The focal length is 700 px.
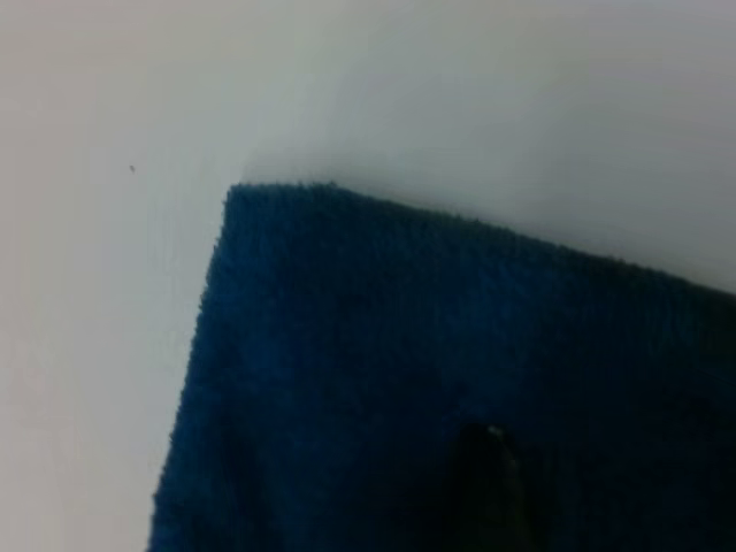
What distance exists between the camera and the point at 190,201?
0.446 feet

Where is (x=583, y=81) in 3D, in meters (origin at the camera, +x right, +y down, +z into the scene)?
(0.044, -0.040, 0.141)

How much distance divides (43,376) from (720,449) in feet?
0.41

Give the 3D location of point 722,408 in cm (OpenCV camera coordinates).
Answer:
(6.3, 2.2, 12.3)

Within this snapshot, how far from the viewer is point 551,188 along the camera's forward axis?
0.14 m

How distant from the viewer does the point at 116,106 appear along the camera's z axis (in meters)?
0.14

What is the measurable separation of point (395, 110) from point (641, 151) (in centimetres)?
5.0

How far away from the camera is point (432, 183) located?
0.455ft

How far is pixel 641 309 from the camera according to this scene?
0.12 m

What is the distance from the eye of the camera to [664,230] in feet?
0.46

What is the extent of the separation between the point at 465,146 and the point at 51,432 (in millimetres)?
97

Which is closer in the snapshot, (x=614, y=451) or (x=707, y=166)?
(x=614, y=451)

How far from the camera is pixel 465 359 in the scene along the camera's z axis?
122mm

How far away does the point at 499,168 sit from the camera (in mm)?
140

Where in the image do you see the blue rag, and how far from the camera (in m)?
[460, 381], 0.122 m

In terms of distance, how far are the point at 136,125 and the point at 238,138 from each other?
0.02 meters
